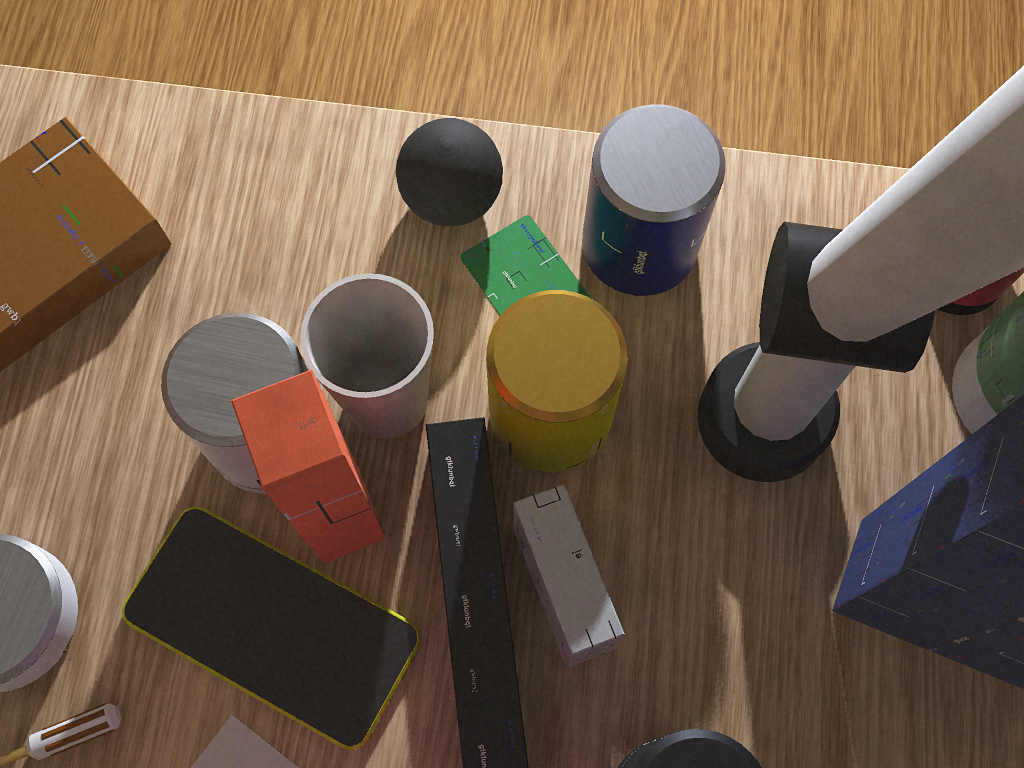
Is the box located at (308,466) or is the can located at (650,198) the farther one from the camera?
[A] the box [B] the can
B

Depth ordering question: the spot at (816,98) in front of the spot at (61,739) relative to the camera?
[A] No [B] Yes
A

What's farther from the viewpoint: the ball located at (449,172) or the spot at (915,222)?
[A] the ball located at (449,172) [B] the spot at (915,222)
A

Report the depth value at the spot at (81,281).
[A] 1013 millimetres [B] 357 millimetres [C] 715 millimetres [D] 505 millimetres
C

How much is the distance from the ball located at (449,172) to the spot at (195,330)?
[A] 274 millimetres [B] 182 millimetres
B

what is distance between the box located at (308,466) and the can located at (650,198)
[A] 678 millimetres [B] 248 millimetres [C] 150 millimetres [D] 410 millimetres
B

